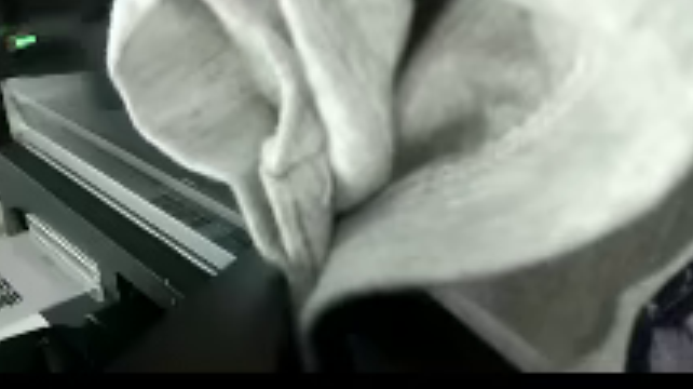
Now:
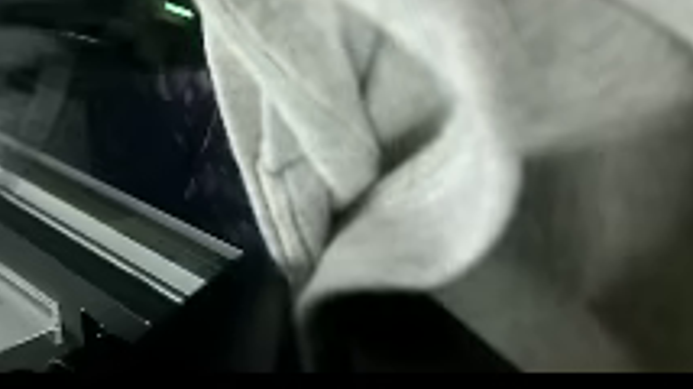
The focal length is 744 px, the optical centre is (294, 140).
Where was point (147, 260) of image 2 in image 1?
[168, 227]
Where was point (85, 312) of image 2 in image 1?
[120, 274]
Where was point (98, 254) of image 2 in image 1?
[130, 220]
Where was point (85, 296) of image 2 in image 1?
[120, 259]
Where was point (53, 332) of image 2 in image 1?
[95, 289]
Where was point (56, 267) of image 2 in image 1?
[93, 232]
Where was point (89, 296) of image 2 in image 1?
[122, 260]
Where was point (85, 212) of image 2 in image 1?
[117, 181]
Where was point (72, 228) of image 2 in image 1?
[108, 196]
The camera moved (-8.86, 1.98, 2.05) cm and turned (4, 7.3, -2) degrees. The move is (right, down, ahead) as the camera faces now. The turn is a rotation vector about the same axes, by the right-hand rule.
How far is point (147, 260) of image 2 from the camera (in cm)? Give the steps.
In image 1: (168, 227)
Lens distortion: small
Corrected for the turn = (168, 227) rotated by (-4, -7.3, 2) degrees = (62, 277)
Shift in x = 62 - 147 = -85 px
Pixels from centre = 62 - 294 = -232 px
Depth = (focal length × move right - pixels from centre × move ahead) / shift = (744 × (-8.86) - (-232) × 2.05) / (-85) = (-6591.84 - (-475.6)) / (-85) = -6116.24 / (-85) = 72.0 cm
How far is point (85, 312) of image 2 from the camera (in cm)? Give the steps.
In image 1: (120, 274)
Lens distortion: small
Corrected for the turn = (120, 274) rotated by (-4, -7.3, 2) degrees = (7, 327)
Shift in x = 7 - 85 = -78 px
Pixels from centre = 7 - 294 = -287 px
Depth = (focal length × move right - pixels from centre × move ahead) / shift = (744 × (-8.86) - (-287) × 2.05) / (-78) = (-6591.84 - (-588.35)) / (-78) = -6003.49 / (-78) = 77.0 cm
